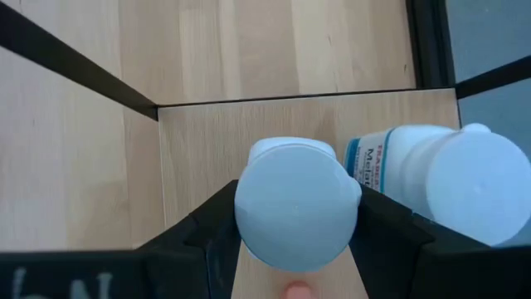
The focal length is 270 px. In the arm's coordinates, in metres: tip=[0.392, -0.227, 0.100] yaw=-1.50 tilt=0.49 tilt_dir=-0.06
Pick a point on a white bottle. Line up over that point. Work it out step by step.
White bottle: pixel (294, 211)
Spot straight below the gripper: (289, 193)
Gap right in the picture ≈ -0.002 m
Gap up in the picture ≈ -0.004 m
Picture right, in the arm's axes = (cos(yaw), sin(yaw)) = (cos(-1.50), sin(-1.50)) = (0.071, -0.997)
Picture up, in the arm's axes = (-sin(yaw), cos(yaw)) = (0.997, 0.071)
Move = gap right × picture right + gap up × picture up = -0.002 × (0.071, -0.997) + (-0.004) × (0.997, 0.071) = (-0.004, 0.002) m
Goal = tip + move = (0.392, -0.227) + (-0.004, 0.002) = (0.388, -0.225) m
Distance to move = √((-0.004)² + 0.002²) = 0.004 m
Lined up already (within 0.02 m)? 0.004 < 0.02, so yes
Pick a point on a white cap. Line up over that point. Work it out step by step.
White cap: pixel (250, 224)
Spot straight below the gripper: (289, 193)
Gap right in the picture ≈ -0.017 m
Gap up in the picture ≈ -0.009 m
Picture right, in the arm's axes = (cos(yaw), sin(yaw)) = (cos(-1.50), sin(-1.50)) = (0.071, -0.997)
Picture up, in the arm's axes = (-sin(yaw), cos(yaw)) = (0.997, 0.071)
Move = gap right × picture right + gap up × picture up = -0.017 × (0.071, -0.997) + (-0.009) × (0.997, 0.071) = (-0.010, 0.016) m
Goal = tip + move = (0.392, -0.227) + (-0.010, 0.016) = (0.382, -0.211) m
Distance to move = √((-0.010)² + 0.016²) = 0.019 m
Lined up already (within 0.02 m)? 0.019 < 0.02, so yes
